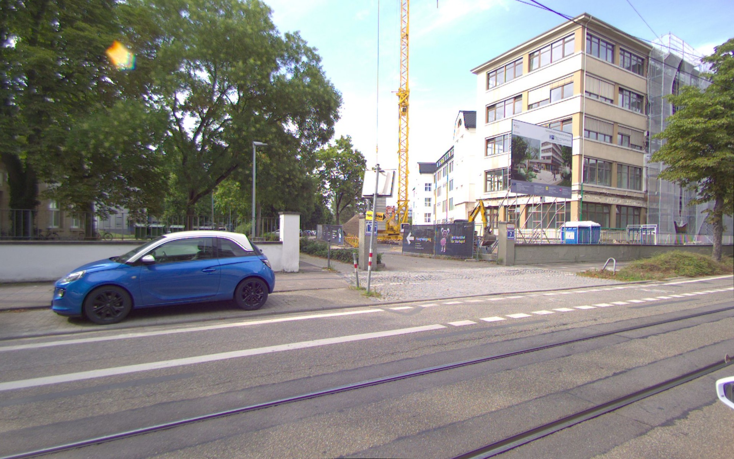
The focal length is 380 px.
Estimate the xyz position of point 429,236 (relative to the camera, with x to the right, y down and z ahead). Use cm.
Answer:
(363, 24, 2310)

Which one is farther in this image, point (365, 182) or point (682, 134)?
point (682, 134)

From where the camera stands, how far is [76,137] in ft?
49.6

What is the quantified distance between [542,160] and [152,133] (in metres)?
18.7

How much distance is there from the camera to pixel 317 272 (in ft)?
40.1

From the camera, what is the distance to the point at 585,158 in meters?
36.6

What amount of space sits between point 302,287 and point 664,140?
74.7ft

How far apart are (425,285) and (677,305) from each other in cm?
566

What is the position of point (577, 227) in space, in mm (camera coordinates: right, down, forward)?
(12439, -267, 22585)

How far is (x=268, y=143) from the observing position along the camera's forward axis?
55.1 feet

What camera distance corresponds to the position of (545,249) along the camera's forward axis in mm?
19190

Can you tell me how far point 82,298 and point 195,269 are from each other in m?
1.70

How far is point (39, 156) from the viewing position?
15.3m

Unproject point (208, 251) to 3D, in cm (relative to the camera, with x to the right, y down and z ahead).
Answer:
(-298, 33, 697)

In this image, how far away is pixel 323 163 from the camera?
4088 centimetres

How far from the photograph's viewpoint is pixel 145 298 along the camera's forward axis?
640cm

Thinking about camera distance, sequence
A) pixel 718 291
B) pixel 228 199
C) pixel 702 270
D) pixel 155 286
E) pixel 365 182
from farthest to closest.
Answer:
pixel 228 199
pixel 702 270
pixel 718 291
pixel 365 182
pixel 155 286

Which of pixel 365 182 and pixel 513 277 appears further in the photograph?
pixel 513 277

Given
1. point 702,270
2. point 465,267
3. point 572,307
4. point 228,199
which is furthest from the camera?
point 228,199

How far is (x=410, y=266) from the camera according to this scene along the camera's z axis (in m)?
15.0

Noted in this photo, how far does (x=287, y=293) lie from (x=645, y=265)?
52.9ft

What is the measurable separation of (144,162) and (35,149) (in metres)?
3.91
